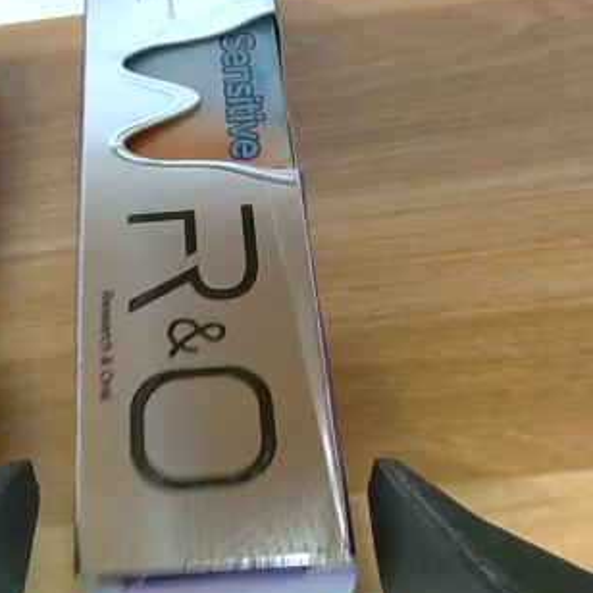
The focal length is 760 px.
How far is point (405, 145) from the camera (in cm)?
20.8
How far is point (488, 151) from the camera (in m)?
0.206
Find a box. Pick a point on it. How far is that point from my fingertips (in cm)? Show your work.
Where the fingertips would meet: pixel (199, 477), depth ≈ 14.9 cm
Box: pixel (210, 480), depth ≈ 13.0 cm
Ahead = object depth − fingertip depth = 13.0 − 14.9 = -1.9 cm
Right of the fingertips ≈ 0.3 cm
Down from the fingertips ≈ -0.2 cm
Total distance = √(ahead² + right² + down²) = √((-1.9)² + 0.3² + (-0.2)²) = 1.9 cm
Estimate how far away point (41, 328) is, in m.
0.191
